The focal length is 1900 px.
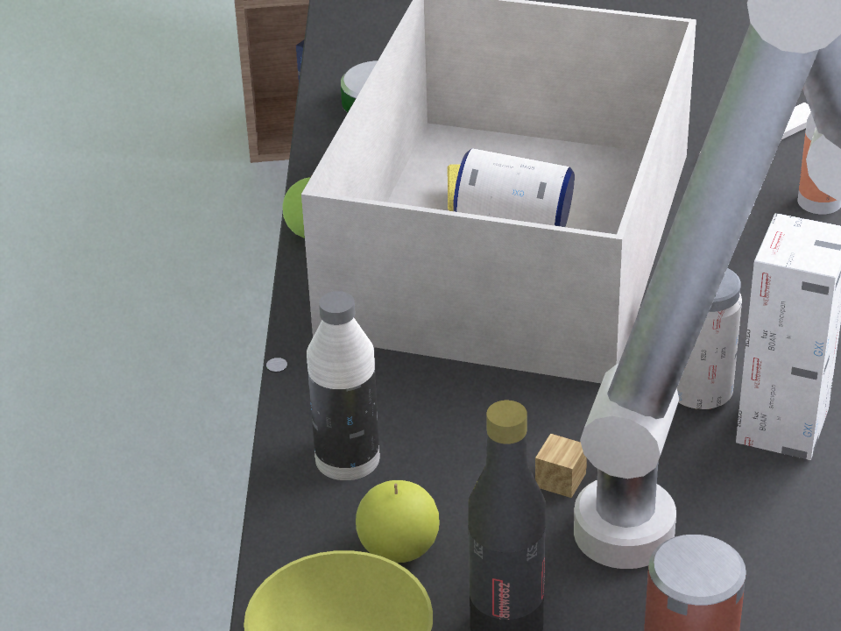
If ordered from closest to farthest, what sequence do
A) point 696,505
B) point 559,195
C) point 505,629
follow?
point 505,629
point 696,505
point 559,195

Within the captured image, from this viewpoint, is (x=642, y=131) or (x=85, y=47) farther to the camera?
(x=85, y=47)

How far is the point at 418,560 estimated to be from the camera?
162.1 cm

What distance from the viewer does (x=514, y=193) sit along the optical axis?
6.202 feet

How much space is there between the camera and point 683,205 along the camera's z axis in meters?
1.397

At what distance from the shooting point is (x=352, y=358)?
1623mm

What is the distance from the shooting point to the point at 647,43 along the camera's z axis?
201.3 cm

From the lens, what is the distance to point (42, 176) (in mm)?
3488

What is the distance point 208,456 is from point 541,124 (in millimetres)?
989

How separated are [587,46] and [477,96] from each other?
14.6 centimetres

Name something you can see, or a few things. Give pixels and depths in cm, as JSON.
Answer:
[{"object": "block", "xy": [560, 465], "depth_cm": 165.8}, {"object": "box", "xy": [791, 336], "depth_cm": 163.0}]

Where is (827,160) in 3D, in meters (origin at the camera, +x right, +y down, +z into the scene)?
(0.303, -0.115, 1.417)

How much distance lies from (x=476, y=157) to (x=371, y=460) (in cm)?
37.0

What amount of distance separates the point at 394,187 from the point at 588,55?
251 millimetres

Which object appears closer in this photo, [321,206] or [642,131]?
[321,206]

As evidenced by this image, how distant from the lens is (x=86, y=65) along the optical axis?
3796 mm

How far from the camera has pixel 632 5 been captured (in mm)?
2356

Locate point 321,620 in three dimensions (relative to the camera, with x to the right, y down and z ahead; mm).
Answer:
(-81, 249, 1560)
